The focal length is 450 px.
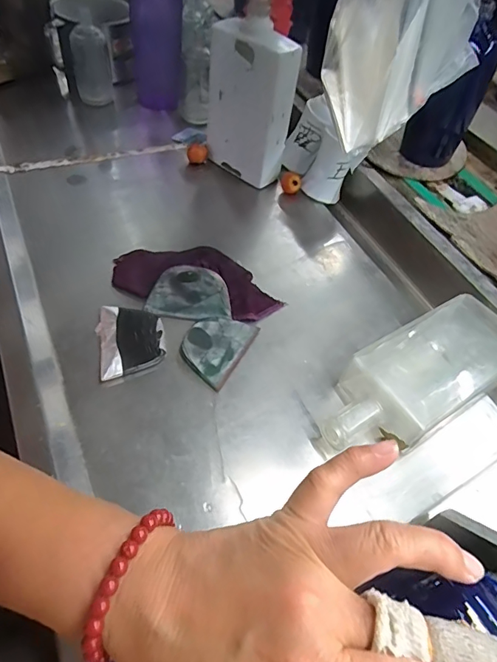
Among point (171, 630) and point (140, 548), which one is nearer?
point (171, 630)

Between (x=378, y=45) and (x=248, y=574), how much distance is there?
1.311 feet

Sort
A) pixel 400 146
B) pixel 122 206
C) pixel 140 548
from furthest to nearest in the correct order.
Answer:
pixel 400 146 > pixel 122 206 > pixel 140 548

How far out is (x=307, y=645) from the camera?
0.522ft

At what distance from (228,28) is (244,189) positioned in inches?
7.43

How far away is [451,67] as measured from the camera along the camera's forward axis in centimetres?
46.7

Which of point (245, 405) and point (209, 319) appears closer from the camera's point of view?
point (245, 405)

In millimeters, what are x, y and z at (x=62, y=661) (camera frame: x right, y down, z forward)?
(-118, 211, 288)

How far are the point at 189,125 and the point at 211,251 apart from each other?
0.299m

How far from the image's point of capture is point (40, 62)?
0.730 m

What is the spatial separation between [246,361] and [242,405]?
0.163ft

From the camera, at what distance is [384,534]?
183 millimetres

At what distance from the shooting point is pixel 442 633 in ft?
0.584

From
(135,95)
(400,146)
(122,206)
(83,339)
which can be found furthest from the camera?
(135,95)

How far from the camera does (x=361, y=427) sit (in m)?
0.383

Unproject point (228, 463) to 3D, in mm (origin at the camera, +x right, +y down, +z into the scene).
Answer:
(-16, 110, 375)

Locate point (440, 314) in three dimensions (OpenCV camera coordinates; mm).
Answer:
(193, -16, 452)

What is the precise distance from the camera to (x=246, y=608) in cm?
17.2

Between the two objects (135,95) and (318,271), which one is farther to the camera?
(135,95)

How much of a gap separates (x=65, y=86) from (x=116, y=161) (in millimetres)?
270

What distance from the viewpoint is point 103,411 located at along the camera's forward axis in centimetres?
38.9

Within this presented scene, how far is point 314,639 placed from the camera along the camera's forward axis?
160 mm

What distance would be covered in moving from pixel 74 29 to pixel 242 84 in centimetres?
29.5
